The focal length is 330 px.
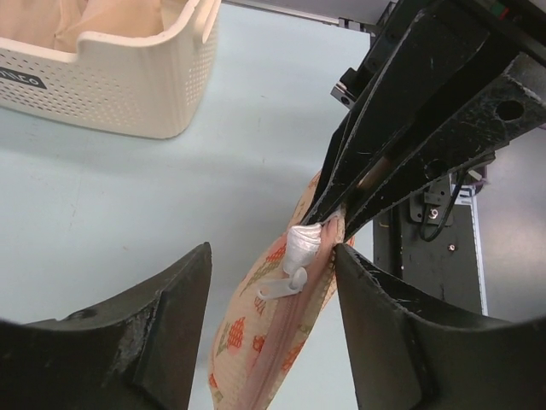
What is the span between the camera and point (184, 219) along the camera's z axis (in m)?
0.430

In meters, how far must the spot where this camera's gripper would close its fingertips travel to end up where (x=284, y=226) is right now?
0.300

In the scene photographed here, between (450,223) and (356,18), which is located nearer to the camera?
(450,223)

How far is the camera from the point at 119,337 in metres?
0.061

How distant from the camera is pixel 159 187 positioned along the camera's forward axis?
436 millimetres

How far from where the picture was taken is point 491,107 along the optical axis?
113 millimetres

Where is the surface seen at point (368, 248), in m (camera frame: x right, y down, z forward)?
(0.129, 0.056, 0.462)

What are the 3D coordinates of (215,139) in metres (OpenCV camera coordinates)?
(-0.085, -0.095, 0.468)

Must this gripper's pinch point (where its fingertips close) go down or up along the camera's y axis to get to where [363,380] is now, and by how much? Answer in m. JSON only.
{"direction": "down", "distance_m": 0.034}

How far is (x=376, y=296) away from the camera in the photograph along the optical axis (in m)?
0.086

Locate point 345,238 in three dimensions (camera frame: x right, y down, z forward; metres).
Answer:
(0.035, 0.016, 0.168)

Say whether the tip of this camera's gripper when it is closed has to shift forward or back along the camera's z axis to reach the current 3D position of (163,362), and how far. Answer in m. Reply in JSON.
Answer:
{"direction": "back", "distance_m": 0.065}

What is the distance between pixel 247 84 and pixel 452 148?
1.384ft

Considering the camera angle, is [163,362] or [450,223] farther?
[450,223]

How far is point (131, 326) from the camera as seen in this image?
2.59 inches

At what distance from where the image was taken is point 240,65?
509 millimetres

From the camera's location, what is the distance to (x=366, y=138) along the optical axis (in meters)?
0.140

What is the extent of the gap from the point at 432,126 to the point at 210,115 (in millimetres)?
394

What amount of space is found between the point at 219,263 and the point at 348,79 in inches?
11.60

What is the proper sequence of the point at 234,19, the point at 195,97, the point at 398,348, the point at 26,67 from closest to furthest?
the point at 398,348
the point at 26,67
the point at 195,97
the point at 234,19

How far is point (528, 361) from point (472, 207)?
535 millimetres

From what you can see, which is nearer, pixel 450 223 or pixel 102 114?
pixel 102 114

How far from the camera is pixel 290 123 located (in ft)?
1.626

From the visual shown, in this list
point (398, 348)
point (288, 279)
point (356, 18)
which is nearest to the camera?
point (398, 348)

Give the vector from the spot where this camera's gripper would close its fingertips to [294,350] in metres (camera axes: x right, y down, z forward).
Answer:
(0.010, 0.043, -0.009)

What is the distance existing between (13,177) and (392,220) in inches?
19.91

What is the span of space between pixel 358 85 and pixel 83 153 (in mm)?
386
